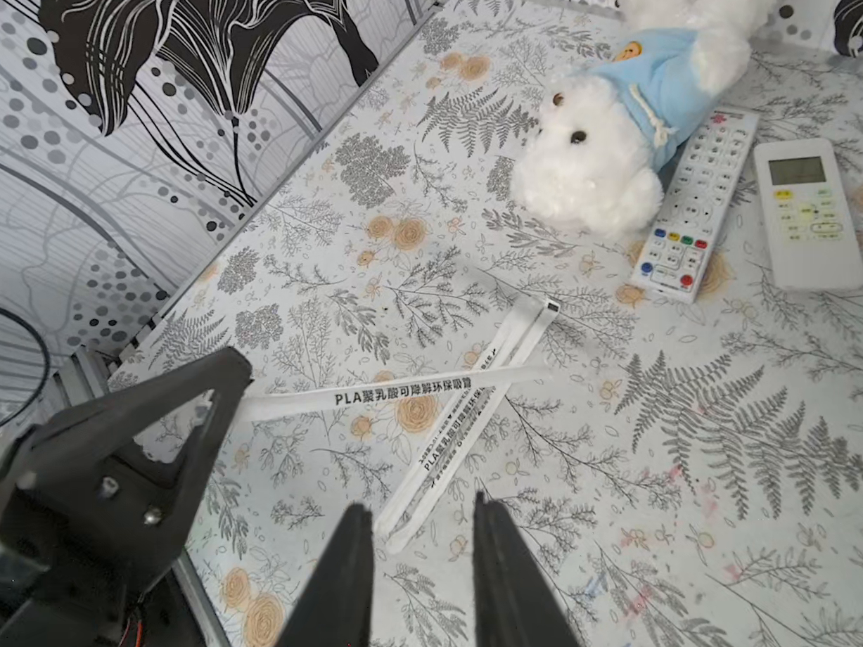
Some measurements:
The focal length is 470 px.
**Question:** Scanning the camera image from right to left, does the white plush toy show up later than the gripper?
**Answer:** no

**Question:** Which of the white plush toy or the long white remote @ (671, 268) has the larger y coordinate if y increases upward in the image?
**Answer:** the white plush toy

